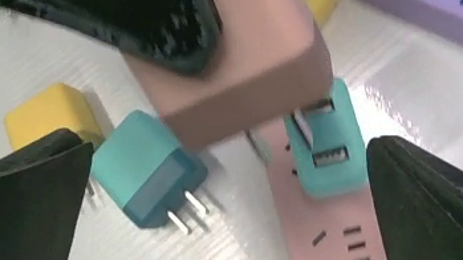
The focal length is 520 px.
1. Coming at the yellow plug near (60,108) from the side opposite the pink power strip: is that the left or right in the camera image? Format: JSON
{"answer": "left"}
2. Which side should I shove the yellow plug near (60,108) from, left or right, so it slides out of the frame across the closer side edge? Format: JSON
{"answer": "right"}
3. Which is horizontally closer to the left edge of the image, the teal plug near (142,167) or the pink power strip? Format: JSON
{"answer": "the teal plug"}
4. Turn the image a quarter turn anticlockwise: which of the pink power strip or the teal plug near (142,167) is then nearer the right-hand edge? Format: JSON
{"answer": "the pink power strip"}
